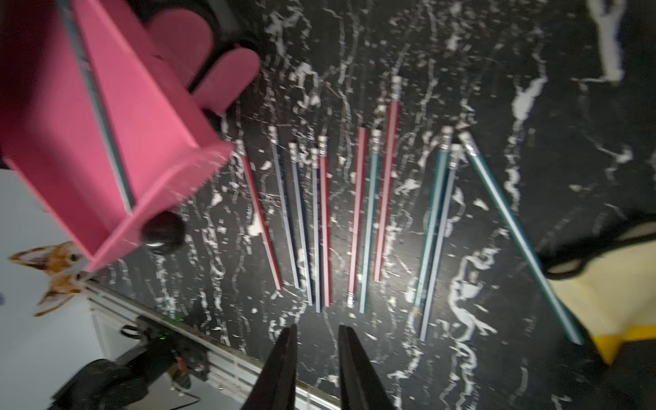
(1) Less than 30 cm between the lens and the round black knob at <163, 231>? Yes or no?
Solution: Yes
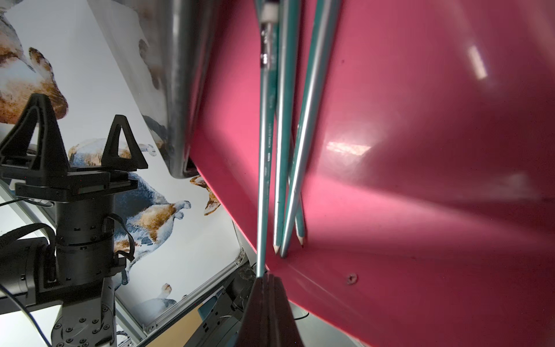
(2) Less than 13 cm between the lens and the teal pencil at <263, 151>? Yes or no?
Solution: Yes
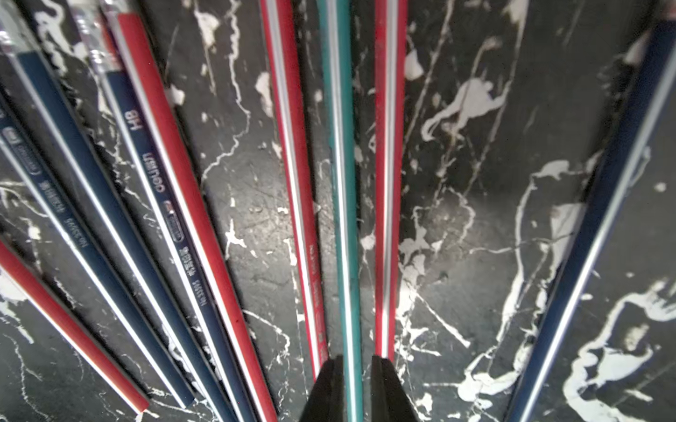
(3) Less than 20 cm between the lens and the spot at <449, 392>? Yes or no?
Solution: Yes
